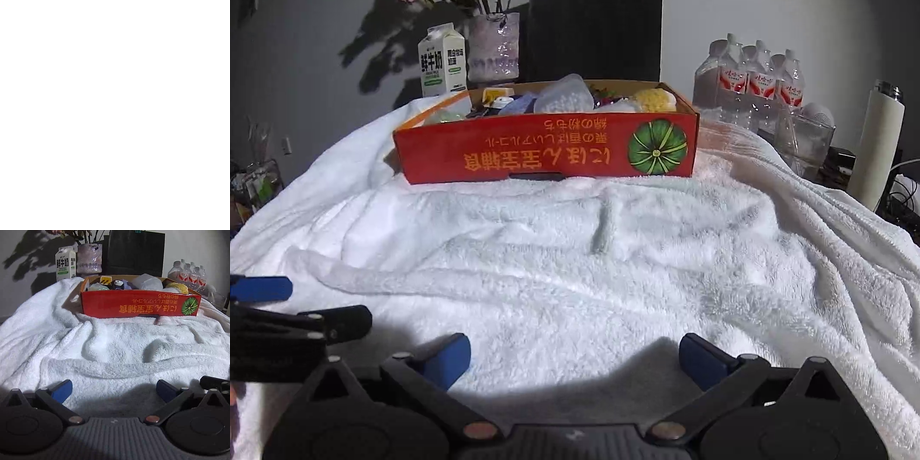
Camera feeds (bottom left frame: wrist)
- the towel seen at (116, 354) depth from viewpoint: 20.5 cm
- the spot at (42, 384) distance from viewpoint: 14.0 cm
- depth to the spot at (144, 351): 21.4 cm
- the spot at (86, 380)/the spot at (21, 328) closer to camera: the spot at (86, 380)
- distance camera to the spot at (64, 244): 53.0 cm
